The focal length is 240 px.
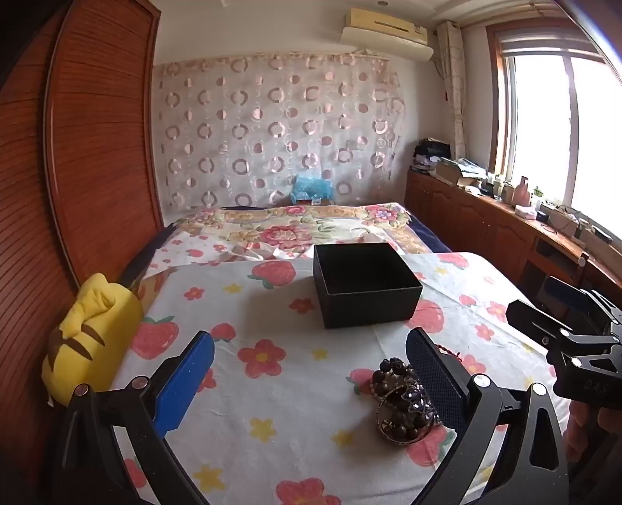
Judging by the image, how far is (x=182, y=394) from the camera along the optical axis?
6.9 cm

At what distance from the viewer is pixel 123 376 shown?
202 millimetres

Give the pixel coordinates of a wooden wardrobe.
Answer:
(77, 156)

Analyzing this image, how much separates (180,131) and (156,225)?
1138mm

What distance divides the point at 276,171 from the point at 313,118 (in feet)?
1.942

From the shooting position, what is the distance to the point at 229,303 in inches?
13.24

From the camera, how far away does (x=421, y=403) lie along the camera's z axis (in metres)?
0.171

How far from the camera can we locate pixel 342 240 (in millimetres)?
1134

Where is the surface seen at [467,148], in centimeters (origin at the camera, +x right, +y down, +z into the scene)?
(146.2, -107.6, 168.0)

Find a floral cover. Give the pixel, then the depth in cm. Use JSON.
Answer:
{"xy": [296, 229], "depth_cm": 128.5}

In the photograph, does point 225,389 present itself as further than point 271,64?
No

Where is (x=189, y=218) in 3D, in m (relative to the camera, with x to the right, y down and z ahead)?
(-0.713, -0.267, 1.258)

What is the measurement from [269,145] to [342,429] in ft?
6.940

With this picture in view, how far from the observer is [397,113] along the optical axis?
1822mm

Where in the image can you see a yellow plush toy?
(89, 338)

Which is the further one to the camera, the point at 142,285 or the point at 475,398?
the point at 142,285

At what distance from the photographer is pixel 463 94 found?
56.58 inches

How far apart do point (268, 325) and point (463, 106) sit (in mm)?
2438

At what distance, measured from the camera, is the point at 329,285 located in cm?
37.3

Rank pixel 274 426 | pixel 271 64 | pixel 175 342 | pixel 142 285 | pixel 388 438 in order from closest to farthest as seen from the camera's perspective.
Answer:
pixel 388 438 < pixel 274 426 < pixel 175 342 < pixel 142 285 < pixel 271 64
